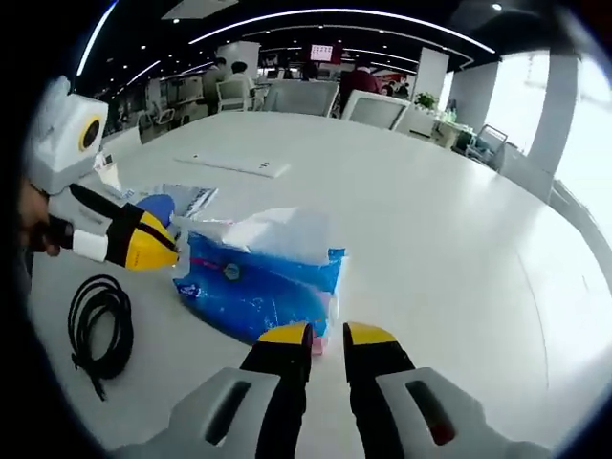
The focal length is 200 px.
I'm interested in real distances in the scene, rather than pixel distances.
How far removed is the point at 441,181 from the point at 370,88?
1.757 m

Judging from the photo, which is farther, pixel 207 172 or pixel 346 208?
pixel 207 172

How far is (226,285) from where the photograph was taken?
140 millimetres

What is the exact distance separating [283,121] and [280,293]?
27.48 inches

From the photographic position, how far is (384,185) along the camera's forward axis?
0.346m

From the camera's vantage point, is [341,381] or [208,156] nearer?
[341,381]

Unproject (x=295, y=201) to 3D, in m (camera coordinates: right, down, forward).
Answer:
(-0.037, -0.044, 0.278)

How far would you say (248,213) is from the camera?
0.816 feet

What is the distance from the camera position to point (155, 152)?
0.434 meters

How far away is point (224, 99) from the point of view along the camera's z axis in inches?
78.43

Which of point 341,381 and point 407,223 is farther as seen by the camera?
point 407,223

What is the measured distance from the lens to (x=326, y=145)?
47.2 centimetres

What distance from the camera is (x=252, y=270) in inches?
5.47

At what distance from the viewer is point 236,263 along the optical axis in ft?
0.459

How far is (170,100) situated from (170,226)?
5.354m

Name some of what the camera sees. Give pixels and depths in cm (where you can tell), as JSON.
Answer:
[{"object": "packet", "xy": [181, 201], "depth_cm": 25.4}, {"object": "pack", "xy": [253, 282], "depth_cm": 13.9}, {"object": "coiled black cable", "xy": [100, 329]}]

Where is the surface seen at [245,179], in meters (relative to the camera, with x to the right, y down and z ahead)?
(-0.128, -0.090, 0.316)

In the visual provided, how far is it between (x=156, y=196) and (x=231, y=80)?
2.567 meters
